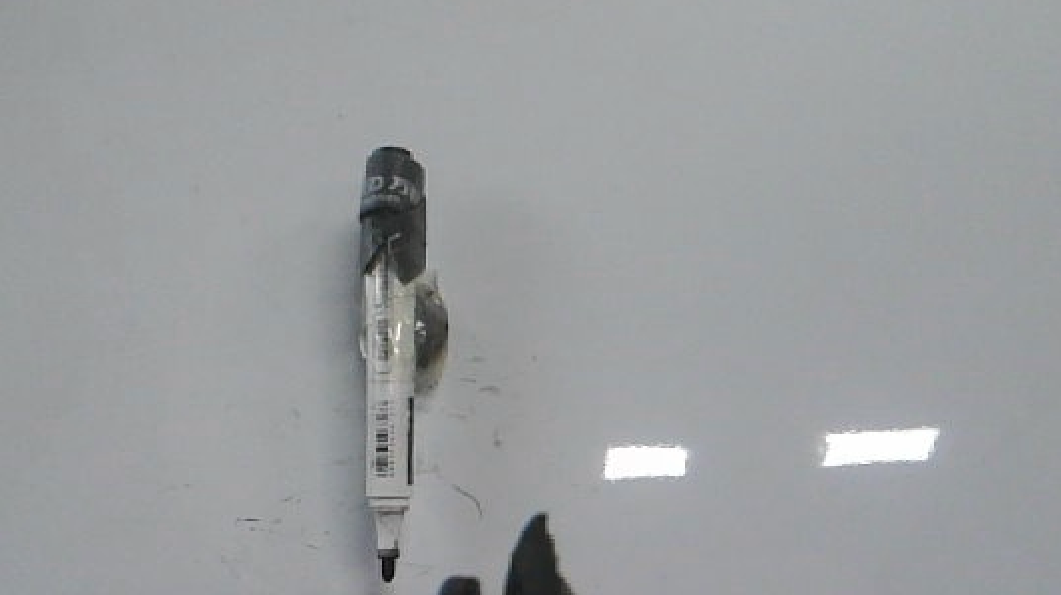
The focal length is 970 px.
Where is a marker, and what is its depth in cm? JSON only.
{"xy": [395, 207], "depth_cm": 30.7}
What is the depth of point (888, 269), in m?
0.333
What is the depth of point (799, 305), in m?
0.333
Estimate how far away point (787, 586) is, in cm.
32.3
